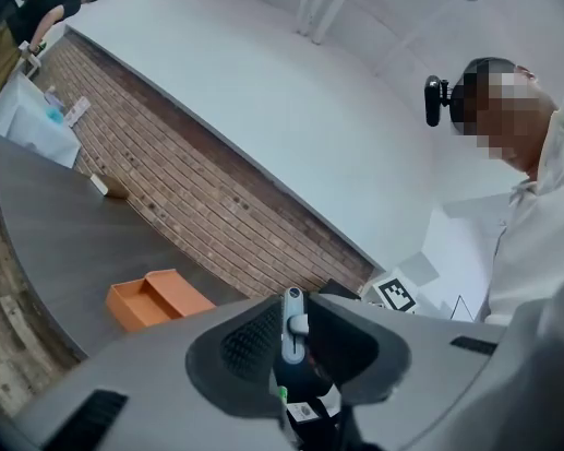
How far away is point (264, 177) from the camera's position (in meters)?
1.010

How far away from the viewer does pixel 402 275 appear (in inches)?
41.04

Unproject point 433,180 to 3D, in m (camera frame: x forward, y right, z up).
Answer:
(1.186, 1.451, 0.414)

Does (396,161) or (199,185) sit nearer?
(199,185)

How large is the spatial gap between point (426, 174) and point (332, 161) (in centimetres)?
112.9

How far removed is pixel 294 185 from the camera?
91.7cm

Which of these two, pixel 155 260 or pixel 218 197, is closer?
pixel 155 260

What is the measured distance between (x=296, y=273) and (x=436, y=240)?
42.28 inches

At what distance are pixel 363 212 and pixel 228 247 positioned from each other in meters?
0.893

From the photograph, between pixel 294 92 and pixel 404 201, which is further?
pixel 404 201

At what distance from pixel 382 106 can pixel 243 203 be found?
1.519 meters

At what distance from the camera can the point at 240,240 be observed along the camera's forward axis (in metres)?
0.967

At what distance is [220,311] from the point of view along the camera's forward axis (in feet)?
0.271

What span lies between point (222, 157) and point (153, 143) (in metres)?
0.481

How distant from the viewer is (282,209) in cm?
103.4

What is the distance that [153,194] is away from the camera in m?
0.845

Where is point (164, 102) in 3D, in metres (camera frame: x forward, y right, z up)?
(0.845, -0.844, 0.849)

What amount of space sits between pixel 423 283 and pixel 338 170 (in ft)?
3.784

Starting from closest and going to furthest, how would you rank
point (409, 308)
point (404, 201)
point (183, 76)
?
point (409, 308) < point (183, 76) < point (404, 201)

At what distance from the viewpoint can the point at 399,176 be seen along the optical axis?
1134 mm

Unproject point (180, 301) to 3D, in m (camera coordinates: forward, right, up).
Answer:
(0.387, -0.272, -0.206)

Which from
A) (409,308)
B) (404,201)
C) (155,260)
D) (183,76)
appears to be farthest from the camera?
(404,201)

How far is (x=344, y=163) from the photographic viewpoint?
100.3cm
